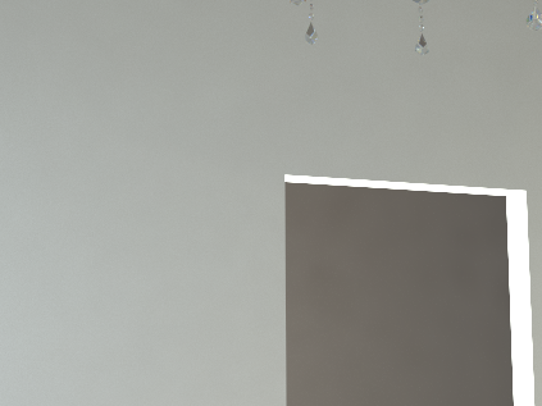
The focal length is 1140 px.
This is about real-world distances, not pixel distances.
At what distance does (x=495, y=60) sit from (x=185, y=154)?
1.21m

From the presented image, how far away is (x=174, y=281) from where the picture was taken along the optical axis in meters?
3.55

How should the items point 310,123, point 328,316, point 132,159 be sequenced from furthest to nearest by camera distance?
point 328,316
point 310,123
point 132,159

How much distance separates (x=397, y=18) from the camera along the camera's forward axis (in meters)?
4.00

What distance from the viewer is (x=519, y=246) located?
4103 millimetres

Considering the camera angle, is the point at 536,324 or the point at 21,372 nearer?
the point at 21,372

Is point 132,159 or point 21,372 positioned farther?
point 132,159

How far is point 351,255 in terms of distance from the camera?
5610 mm

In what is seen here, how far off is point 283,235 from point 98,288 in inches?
25.4

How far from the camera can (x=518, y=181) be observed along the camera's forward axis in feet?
13.4

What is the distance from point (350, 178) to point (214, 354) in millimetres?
756

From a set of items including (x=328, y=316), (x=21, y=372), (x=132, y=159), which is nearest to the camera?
(x=21, y=372)

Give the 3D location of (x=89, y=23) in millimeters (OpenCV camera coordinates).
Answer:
(-576, -571, 3571)

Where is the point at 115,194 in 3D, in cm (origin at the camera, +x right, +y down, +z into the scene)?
(-48, -3, 352)

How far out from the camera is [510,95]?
4.12 metres

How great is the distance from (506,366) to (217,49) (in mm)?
2827

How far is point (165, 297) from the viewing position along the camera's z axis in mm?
3537

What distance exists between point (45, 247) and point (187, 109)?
2.14ft

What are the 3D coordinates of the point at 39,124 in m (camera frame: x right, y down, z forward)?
(-0.72, -0.24, 3.46)

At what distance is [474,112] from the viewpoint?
4057 millimetres

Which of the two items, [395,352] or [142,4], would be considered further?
[395,352]

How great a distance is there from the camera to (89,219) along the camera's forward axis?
348 centimetres

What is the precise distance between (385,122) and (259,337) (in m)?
0.86
